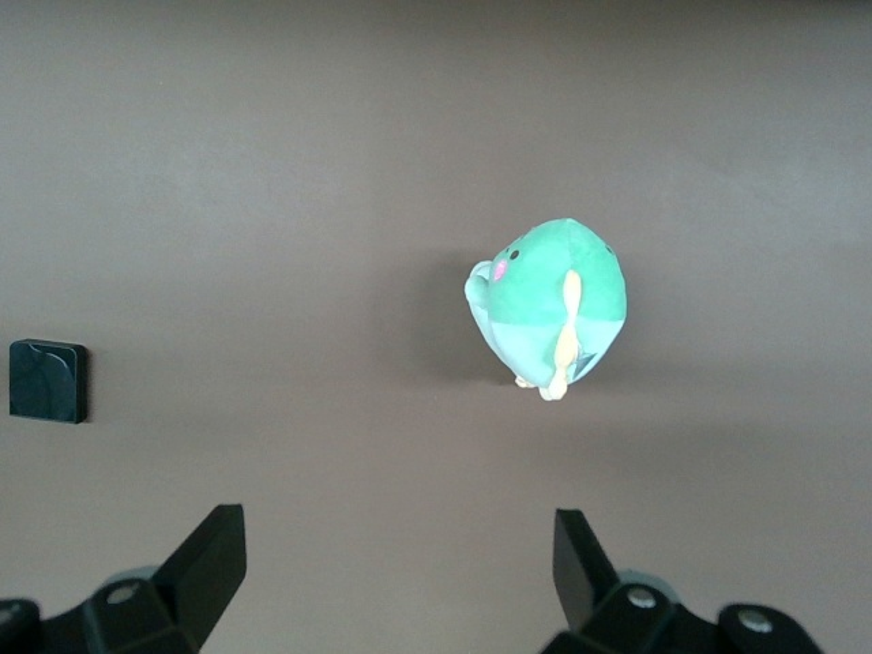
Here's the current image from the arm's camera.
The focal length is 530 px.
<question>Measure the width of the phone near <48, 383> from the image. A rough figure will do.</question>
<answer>8 centimeters</answer>
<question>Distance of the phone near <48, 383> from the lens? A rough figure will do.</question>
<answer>55 centimeters</answer>
